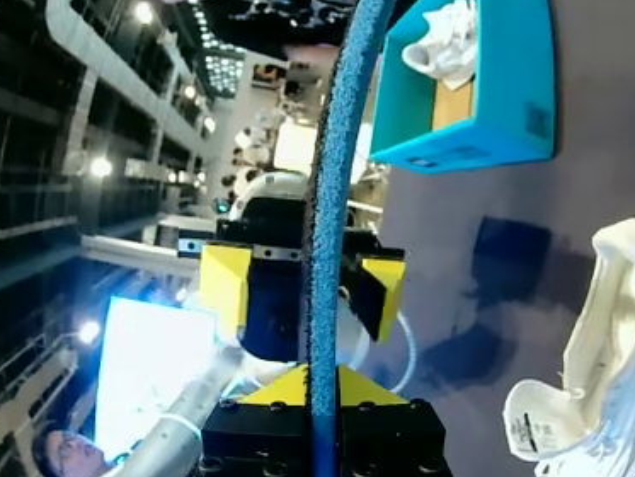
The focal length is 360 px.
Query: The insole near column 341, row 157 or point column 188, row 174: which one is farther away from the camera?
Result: Point column 188, row 174
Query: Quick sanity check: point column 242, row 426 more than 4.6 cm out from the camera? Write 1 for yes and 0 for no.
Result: 1
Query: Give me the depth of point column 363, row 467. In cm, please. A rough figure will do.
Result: Approximately 7 cm
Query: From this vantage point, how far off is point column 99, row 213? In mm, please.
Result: Approximately 6251 mm
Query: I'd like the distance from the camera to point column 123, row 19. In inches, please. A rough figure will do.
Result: Approximately 204 in
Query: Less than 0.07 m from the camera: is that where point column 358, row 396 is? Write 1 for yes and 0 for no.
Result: 0
